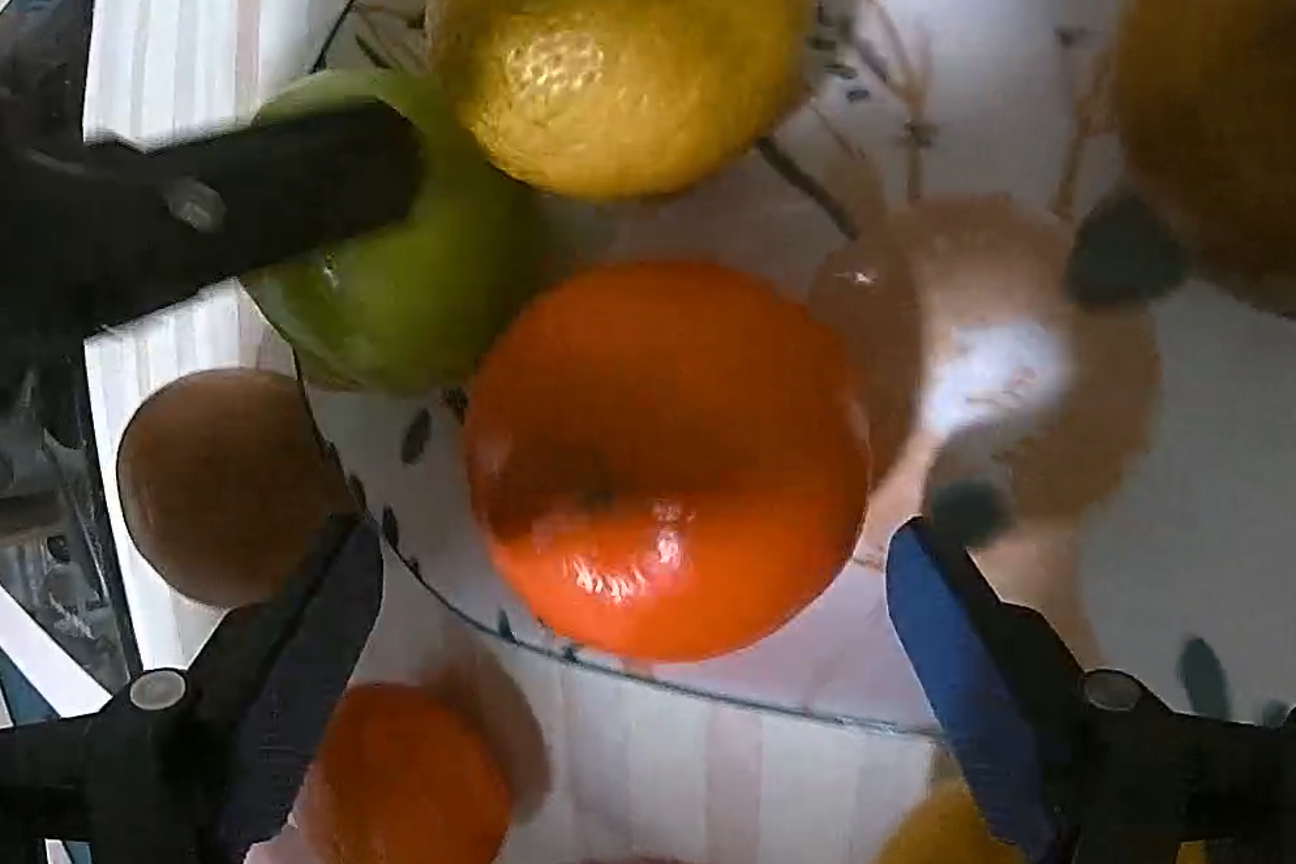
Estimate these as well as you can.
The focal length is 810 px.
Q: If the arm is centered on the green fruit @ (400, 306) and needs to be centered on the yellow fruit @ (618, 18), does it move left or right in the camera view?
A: Right
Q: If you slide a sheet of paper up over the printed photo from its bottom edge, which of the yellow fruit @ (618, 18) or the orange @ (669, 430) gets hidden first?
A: The orange
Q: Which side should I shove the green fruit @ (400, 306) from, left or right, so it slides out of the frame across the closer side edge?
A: Right
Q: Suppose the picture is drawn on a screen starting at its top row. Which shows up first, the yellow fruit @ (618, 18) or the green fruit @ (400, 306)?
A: The yellow fruit
